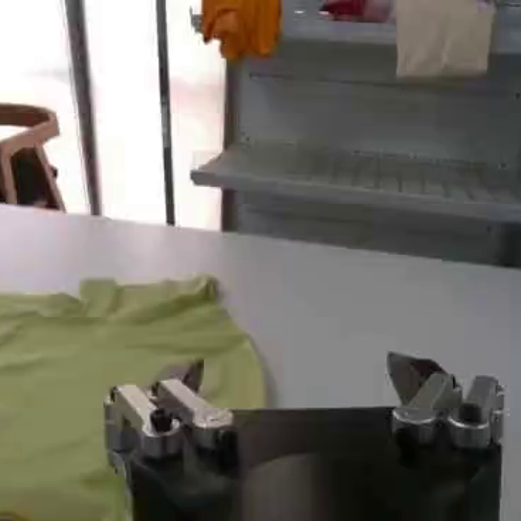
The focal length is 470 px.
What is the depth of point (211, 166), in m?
1.264
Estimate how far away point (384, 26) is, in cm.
101.2
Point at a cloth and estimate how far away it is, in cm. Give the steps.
Pixel: (241, 21)
Edges: (201, 29), (278, 29)
Size in pixels = 278 - 201 = 77 px
Actual size ≈ 17.8 cm
Depth = focal length · actual size / size in pixels = 470 · 17.8 / 77 = 108.6 cm
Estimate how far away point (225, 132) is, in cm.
151.9
